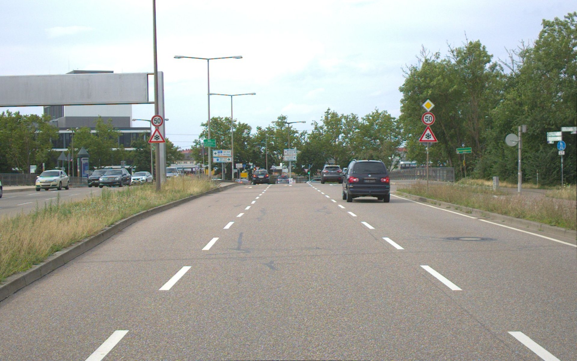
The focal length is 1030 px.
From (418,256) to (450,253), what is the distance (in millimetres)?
910

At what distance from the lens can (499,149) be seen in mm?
69454

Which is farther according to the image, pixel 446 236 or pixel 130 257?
pixel 446 236

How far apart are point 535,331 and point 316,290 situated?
352 centimetres

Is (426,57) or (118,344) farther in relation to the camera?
(426,57)

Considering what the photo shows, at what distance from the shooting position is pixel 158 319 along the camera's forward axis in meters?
10.1

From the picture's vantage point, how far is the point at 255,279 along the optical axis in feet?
44.8

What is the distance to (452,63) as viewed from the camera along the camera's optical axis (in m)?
73.8

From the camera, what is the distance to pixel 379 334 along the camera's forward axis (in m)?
9.34

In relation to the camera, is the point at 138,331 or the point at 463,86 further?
the point at 463,86

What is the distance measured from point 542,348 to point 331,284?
475 cm

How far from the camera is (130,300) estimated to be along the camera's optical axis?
37.7ft

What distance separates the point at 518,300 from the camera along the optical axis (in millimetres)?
11498

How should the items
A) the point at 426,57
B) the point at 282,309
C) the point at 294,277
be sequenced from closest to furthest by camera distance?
the point at 282,309, the point at 294,277, the point at 426,57

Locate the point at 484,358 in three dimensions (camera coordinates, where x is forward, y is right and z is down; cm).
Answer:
(820, 158, 143)

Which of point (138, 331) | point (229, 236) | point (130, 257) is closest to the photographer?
point (138, 331)

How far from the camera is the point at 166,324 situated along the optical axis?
9778 millimetres

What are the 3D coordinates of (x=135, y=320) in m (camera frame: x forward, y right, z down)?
(9.94, -1.45, 1.38)

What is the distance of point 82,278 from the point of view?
1362 centimetres

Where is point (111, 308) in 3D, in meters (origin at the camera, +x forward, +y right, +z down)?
(10.80, -1.83, 1.37)

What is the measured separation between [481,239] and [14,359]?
14.1 metres

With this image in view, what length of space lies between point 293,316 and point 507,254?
26.8ft

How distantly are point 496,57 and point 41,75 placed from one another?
1289 inches
